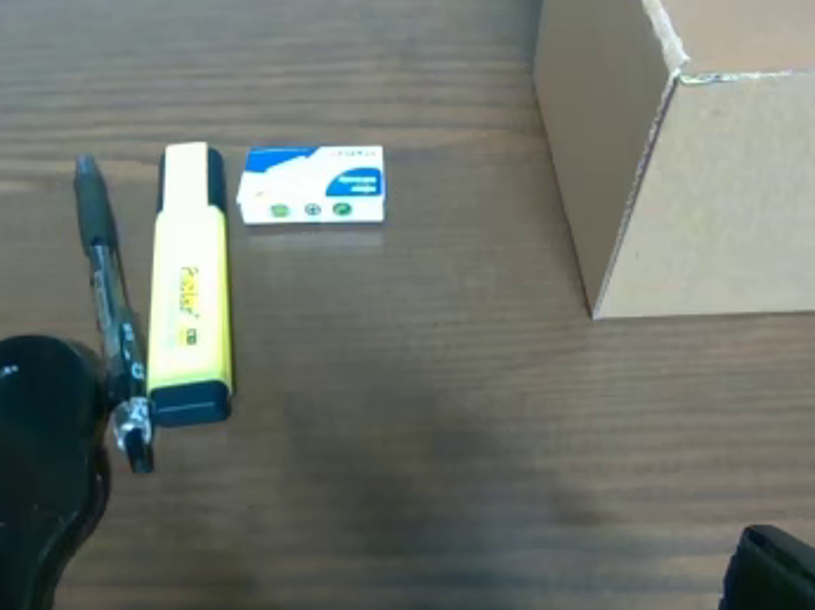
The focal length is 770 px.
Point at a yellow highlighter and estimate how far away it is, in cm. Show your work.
Pixel: (187, 294)
Edge pixels: (152, 283), (227, 283)
Size in pixels = 227 - 152 = 75 px
Physical size ≈ 2.5 cm
Depth = focal length · physical size / size in pixels = 770 · 2.5 / 75 = 25.7 cm
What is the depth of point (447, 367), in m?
0.247
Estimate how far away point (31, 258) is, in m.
0.281
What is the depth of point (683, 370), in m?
0.244
